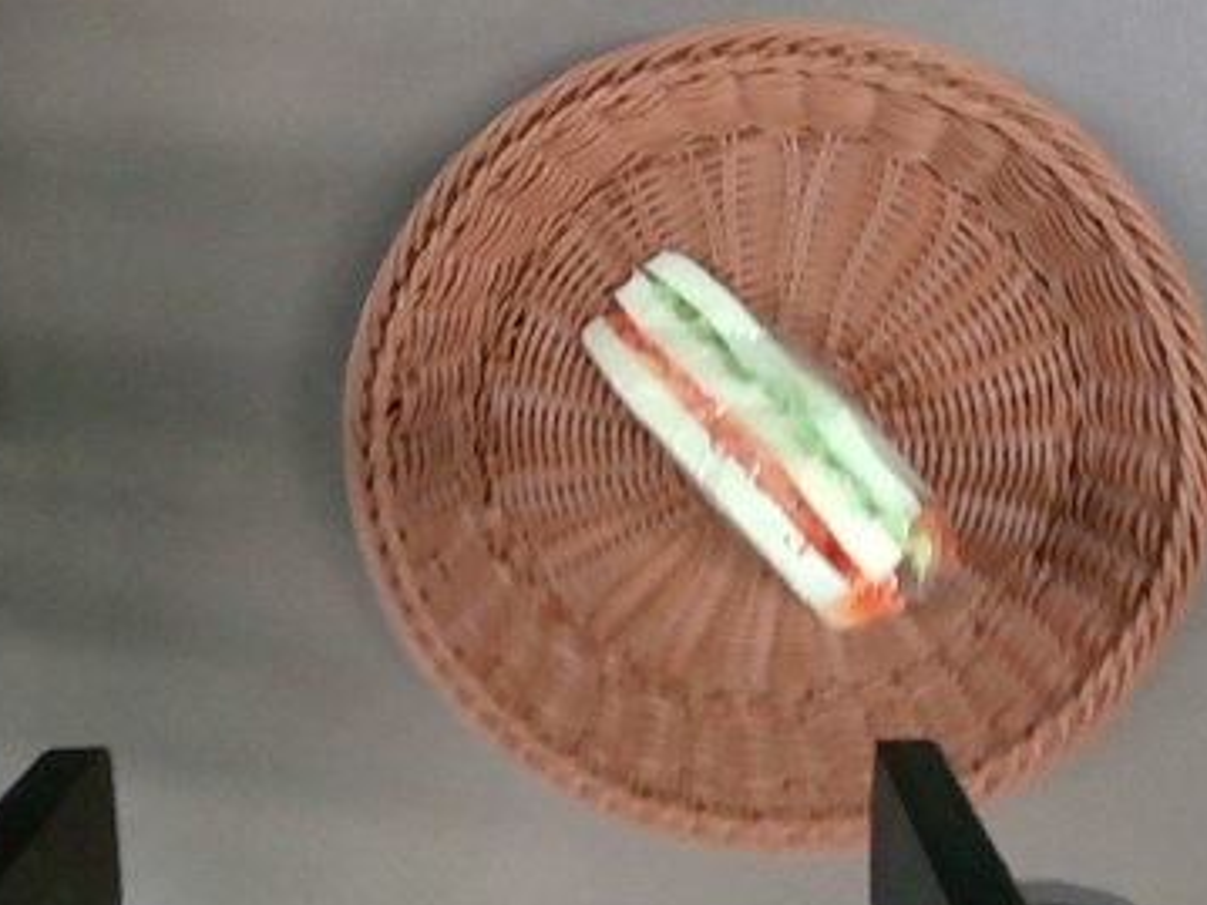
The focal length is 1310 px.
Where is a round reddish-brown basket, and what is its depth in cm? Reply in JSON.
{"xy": [936, 237], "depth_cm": 46.0}
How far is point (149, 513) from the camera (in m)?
0.52
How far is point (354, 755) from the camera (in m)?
0.54
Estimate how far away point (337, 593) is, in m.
0.52
